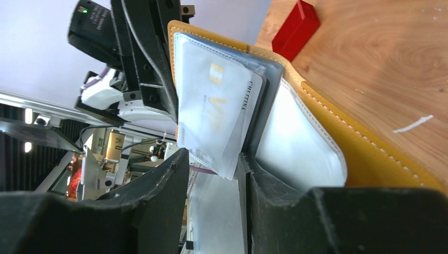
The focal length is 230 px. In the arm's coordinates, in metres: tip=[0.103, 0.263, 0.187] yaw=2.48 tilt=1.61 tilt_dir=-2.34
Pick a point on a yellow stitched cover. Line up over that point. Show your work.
Yellow stitched cover: pixel (380, 166)
Spot straight below the gripper: (218, 154)
Gap right in the picture: about 0.069 m
Gap up in the picture: about -0.046 m
Picture right, in the arm's axes = (cos(yaw), sin(yaw)) = (cos(2.48), sin(2.48)) = (-0.789, 0.614)
Picture up, in the arm's axes = (-sin(yaw), cos(yaw)) = (-0.614, -0.789)
Move = gap right * picture right + gap up * picture up = 0.069 * (-0.789, 0.614) + (-0.046) * (-0.614, -0.789) = (-0.026, 0.079) m
Target = tip + move = (0.103, 0.263) + (-0.026, 0.079) = (0.077, 0.342) m
Length of the move = sqrt((-0.026)^2 + 0.079^2) = 0.083 m
Lined up before moving (within 0.02 m)? 0.083 >= 0.02, so no
